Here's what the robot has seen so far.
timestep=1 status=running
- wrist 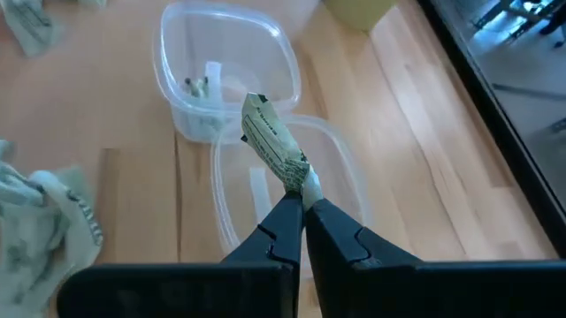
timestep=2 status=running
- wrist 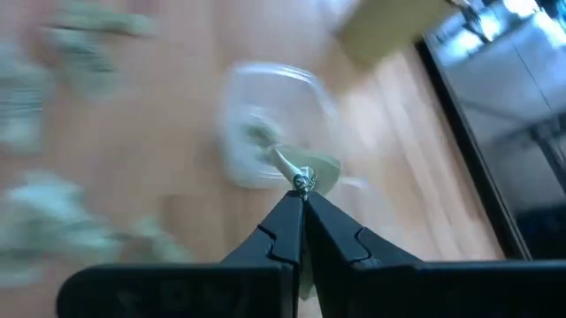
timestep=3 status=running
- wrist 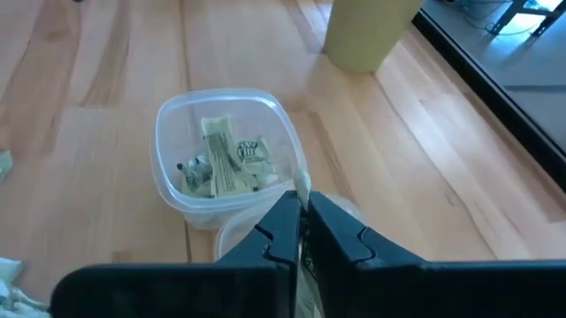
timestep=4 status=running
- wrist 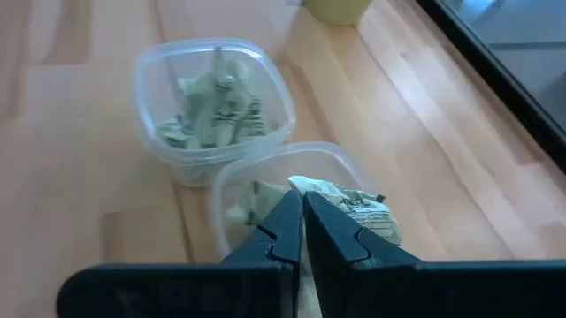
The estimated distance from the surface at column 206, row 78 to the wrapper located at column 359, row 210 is 4.9in.
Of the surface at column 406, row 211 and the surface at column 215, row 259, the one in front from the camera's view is the surface at column 215, row 259.
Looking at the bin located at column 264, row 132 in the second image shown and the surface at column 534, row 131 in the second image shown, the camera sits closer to the bin located at column 264, row 132 in the second image shown.
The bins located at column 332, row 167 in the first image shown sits 9.2in from the camera.
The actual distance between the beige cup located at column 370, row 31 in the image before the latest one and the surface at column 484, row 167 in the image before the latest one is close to 7.0in.
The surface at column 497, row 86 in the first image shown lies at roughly 86.8in from the camera.
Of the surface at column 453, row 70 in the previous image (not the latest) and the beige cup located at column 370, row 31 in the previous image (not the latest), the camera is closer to the beige cup located at column 370, row 31 in the previous image (not the latest).
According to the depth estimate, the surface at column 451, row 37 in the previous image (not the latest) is 15.9in from the camera.
